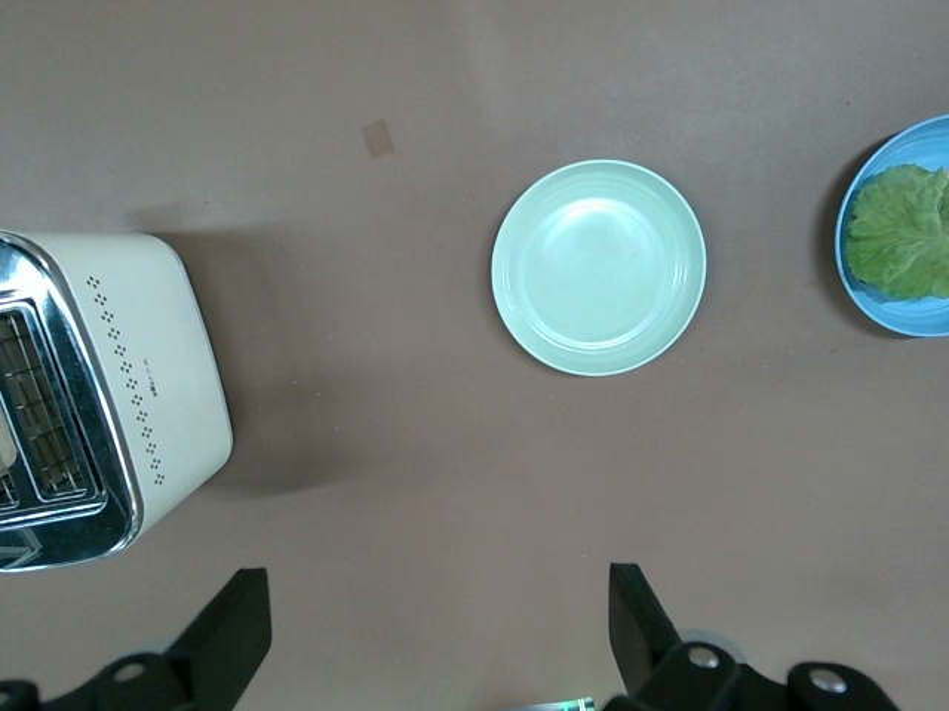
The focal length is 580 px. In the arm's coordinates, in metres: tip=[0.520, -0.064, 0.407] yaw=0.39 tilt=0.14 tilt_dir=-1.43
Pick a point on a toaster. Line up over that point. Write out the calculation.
Toaster: at (116, 425)
Where the gripper would land: (482, 332)
Error right in the picture ≈ -0.260 m
Error up in the picture ≈ -0.035 m
Picture right, in the arm's axes = (cos(yaw), sin(yaw)) = (cos(0.39), sin(0.39)) = (0.925, 0.380)
Picture up, in the arm's axes = (-sin(yaw), cos(yaw)) = (-0.380, 0.925)
Move = error right × picture right + error up × picture up = -0.260 × (0.925, 0.380) + (-0.035) × (-0.380, 0.925) = (-0.227, -0.131) m
Goal = tip + move = (0.520, -0.064) + (-0.227, -0.131) = (0.293, -0.195) m
Length of the move = √((-0.227)² + (-0.131)²) = 0.262 m
Already lined up (within 0.02 m)? 0.262 ≥ 0.02, so no
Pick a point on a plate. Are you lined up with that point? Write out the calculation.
Plate: at (598, 262)
Where the gripper would land: (482, 332)
Error right in the picture ≈ 0.111 m
Error up in the picture ≈ 0.067 m
Picture right, in the arm's axes = (cos(yaw), sin(yaw)) = (cos(0.39), sin(0.39)) = (0.925, 0.380)
Picture up, in the arm's axes = (-sin(yaw), cos(yaw)) = (-0.380, 0.925)
Move = error right × picture right + error up × picture up = 0.111 × (0.925, 0.380) + 0.067 × (-0.380, 0.925) = (0.077, 0.104) m
Goal = tip + move = (0.520, -0.064) + (0.077, 0.104) = (0.597, 0.040) m
Length of the move = √(0.077² + 0.104²) = 0.129 m
Lined up (within 0.02 m)? 0.129 ≥ 0.02, so no
